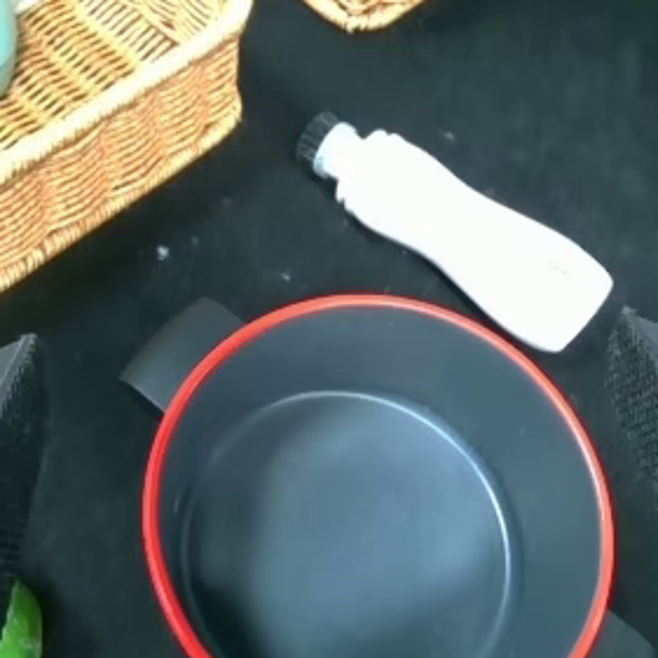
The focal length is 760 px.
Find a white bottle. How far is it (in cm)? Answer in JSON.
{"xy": [518, 265], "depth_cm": 31.5}
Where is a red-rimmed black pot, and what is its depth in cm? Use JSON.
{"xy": [378, 523], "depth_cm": 29.9}
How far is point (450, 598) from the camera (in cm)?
28.9
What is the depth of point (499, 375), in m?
0.267
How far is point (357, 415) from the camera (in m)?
0.316
